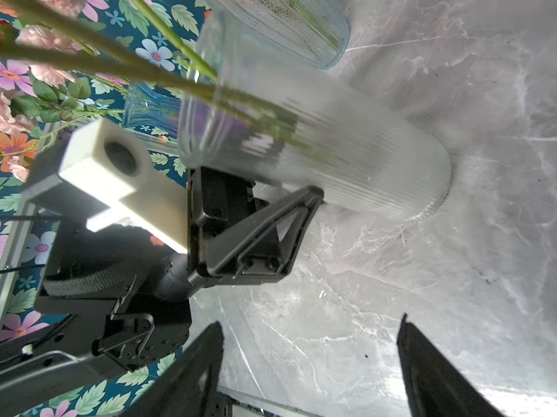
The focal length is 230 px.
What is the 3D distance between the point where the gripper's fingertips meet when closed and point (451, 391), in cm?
5.1

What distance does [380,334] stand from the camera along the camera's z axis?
22.6 cm

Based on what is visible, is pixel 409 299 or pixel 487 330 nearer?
pixel 487 330

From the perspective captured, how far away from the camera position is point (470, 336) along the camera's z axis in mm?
165

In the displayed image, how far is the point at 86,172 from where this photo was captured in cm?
12.4

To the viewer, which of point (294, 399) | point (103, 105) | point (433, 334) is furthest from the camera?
point (103, 105)

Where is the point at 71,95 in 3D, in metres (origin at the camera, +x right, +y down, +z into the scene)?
(-0.382, -0.199, 0.486)

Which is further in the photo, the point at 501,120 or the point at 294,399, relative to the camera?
the point at 294,399

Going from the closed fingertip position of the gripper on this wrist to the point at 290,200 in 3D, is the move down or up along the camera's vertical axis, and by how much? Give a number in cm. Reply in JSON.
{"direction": "up", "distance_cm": 5.2}

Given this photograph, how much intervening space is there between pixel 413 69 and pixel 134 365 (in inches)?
15.78

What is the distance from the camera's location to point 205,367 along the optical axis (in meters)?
0.085

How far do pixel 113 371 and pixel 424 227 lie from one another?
0.323m

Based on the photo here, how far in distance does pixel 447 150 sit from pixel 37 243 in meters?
0.952

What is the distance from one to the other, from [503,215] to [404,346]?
0.144 m

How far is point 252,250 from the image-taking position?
16.0cm

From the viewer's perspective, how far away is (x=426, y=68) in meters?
0.214

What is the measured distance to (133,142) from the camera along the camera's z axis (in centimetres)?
15.1

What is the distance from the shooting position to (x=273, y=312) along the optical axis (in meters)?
0.382

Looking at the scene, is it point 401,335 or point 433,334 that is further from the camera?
point 433,334

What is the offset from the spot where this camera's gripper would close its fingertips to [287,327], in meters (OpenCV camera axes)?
(0.004, 0.116, 0.253)

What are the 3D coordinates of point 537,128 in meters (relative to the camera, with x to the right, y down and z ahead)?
(0.183, -0.053, 0.142)

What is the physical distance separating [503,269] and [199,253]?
0.699 ft

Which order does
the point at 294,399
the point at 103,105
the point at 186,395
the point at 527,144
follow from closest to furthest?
the point at 186,395 < the point at 527,144 < the point at 294,399 < the point at 103,105

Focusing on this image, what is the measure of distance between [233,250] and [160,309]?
15.2cm

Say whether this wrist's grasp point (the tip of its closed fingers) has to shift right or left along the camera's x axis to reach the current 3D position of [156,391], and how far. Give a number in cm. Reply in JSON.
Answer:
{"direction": "left", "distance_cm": 4.2}

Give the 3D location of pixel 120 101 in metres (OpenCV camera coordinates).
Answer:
(-0.483, -0.313, 0.789)

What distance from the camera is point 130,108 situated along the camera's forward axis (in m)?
0.460
